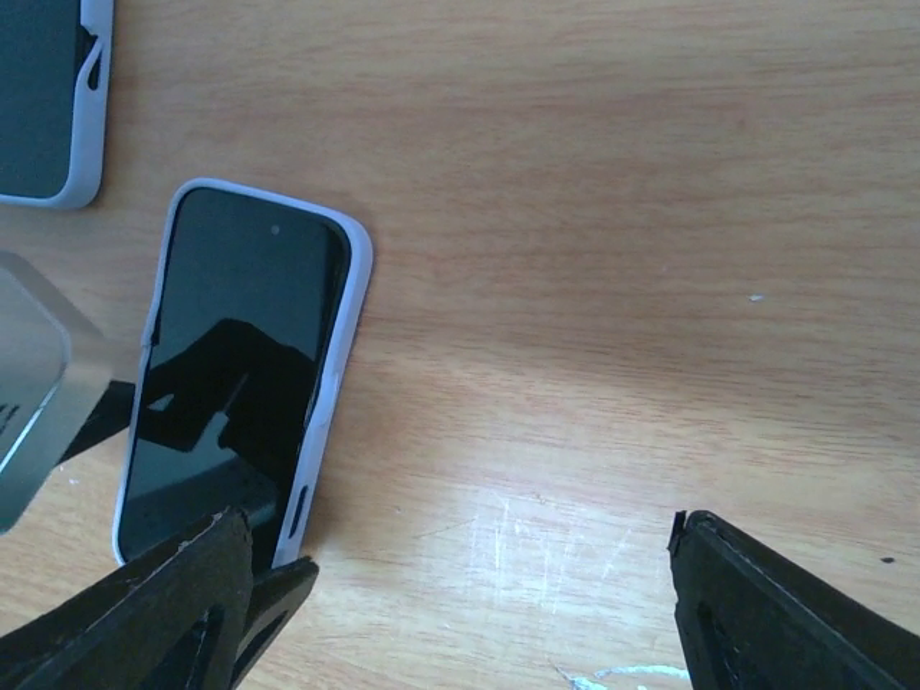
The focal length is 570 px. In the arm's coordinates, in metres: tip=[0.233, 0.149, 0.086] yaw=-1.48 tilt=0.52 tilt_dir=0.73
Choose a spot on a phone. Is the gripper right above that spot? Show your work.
Phone: pixel (263, 273)
Going straight down, the gripper lands at: (544, 445)
Offset right in the image ≈ -0.089 m
Offset up in the image ≈ 0.052 m
Image right, in the arm's axes = (cos(yaw), sin(yaw)) = (cos(-1.48), sin(-1.48)) = (0.091, -0.996)
Image up, in the arm's axes = (-sin(yaw), cos(yaw)) = (0.996, 0.091)
Move = offset right · image right + offset up · image up = -0.089 · (0.091, -0.996) + 0.052 · (0.996, 0.091) = (0.044, 0.093) m
Target = tip + move = (0.233, 0.149) + (0.044, 0.093) = (0.277, 0.242) m
Distance to move = √(0.044² + 0.093²) = 0.103 m
Lined up (within 0.02 m)? 0.103 ≥ 0.02, so no
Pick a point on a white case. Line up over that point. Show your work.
White case: pixel (362, 252)
Going straight down, the gripper lands at: (544, 445)
Offset right in the image ≈ -0.054 m
Offset up in the image ≈ 0.058 m
Image right, in the arm's axes = (cos(yaw), sin(yaw)) = (cos(-1.48), sin(-1.48)) = (0.091, -0.996)
Image up, in the arm's axes = (-sin(yaw), cos(yaw)) = (0.996, 0.091)
Move = offset right · image right + offset up · image up = -0.054 · (0.091, -0.996) + 0.058 · (0.996, 0.091) = (0.053, 0.059) m
Target = tip + move = (0.233, 0.149) + (0.053, 0.059) = (0.286, 0.208) m
Distance to move = √(0.053² + 0.059²) = 0.079 m
Already lined up (within 0.02 m)? 0.079 ≥ 0.02, so no
